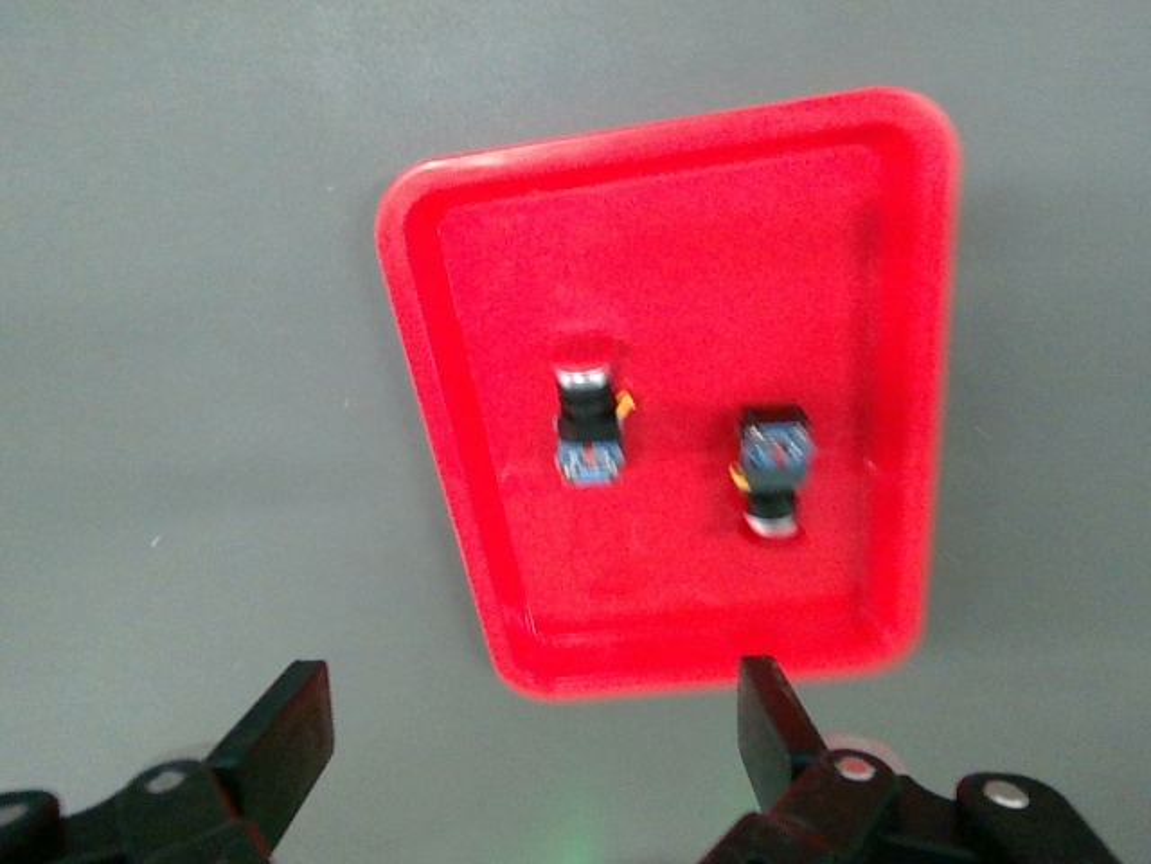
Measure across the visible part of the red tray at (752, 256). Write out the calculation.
True span: about 26.3 cm
Edges: (434, 448), (944, 368)
Span in pixels = sqrt((944 - 434)^2 + (448 - 368)^2) = 516 px
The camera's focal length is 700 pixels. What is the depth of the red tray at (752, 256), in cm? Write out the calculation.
Distance from the camera = focal length * true span / span in pixels = 700 * 26.3 / 516 = 35.7 cm
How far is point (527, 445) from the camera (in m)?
0.396
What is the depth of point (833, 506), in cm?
40.7
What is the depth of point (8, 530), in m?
0.437
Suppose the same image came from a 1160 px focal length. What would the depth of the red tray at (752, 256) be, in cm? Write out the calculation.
Distance from the camera = focal length * true span / span in pixels = 1160 * 26.3 / 516 = 59.1 cm
